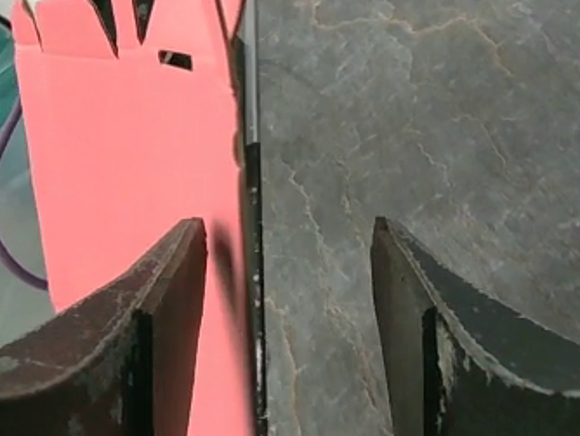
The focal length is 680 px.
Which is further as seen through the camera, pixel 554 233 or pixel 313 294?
pixel 313 294

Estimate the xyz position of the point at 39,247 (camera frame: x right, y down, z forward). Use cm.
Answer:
(-22.8, 2.6, 62.4)

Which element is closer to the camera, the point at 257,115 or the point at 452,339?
the point at 452,339

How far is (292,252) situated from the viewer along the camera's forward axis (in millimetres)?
422

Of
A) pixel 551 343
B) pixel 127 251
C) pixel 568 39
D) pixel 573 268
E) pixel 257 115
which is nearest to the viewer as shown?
pixel 551 343

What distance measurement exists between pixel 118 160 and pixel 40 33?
0.255 ft

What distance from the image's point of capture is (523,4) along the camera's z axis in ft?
1.363

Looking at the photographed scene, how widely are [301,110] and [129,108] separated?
1.018ft

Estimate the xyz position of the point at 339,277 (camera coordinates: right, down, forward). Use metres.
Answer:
(0.028, 0.033, 0.388)

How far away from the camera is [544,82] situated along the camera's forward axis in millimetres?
372

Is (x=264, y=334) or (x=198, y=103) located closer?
(x=198, y=103)

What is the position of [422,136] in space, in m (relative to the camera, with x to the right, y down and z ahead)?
(0.080, -0.050, 0.407)

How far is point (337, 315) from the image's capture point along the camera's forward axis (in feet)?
1.229

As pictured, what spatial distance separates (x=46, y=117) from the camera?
254 millimetres

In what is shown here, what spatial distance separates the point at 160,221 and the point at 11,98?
0.756 metres

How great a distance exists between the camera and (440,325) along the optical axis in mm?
89

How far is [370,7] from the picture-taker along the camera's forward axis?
51.7cm

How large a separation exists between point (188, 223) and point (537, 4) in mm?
344

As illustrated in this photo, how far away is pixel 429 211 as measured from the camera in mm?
373

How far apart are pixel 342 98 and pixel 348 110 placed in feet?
0.048

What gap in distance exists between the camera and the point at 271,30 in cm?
59.2

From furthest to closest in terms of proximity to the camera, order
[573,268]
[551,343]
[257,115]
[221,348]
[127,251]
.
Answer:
1. [257,115]
2. [573,268]
3. [127,251]
4. [221,348]
5. [551,343]

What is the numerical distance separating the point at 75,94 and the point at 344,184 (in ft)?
0.734
